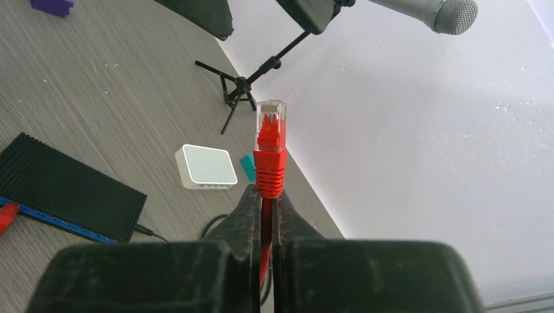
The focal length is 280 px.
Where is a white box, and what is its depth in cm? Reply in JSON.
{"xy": [206, 169], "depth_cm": 45.9}
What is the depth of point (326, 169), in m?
0.777
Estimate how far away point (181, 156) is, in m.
0.444
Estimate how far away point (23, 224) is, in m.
0.264
